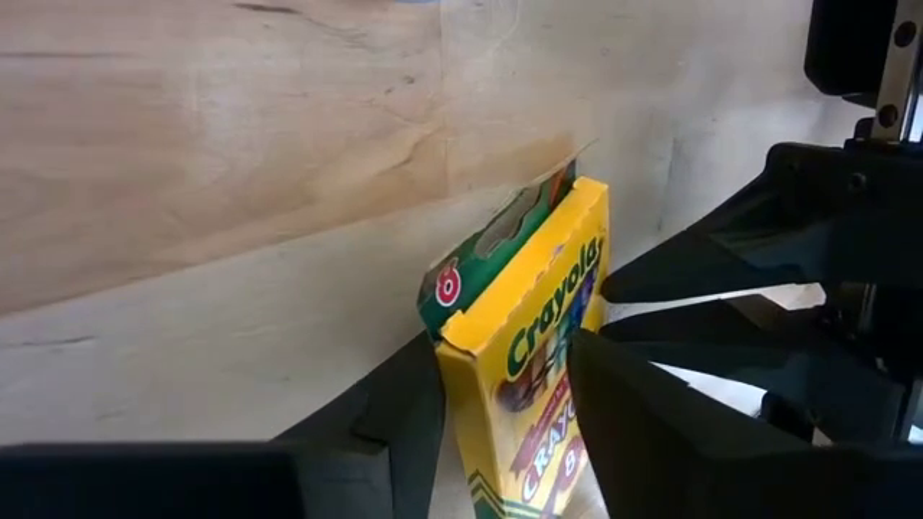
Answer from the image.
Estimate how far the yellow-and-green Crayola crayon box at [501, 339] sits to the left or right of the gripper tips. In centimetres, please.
left by 0.3cm
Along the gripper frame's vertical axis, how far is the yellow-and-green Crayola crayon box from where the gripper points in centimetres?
up by 0.8cm
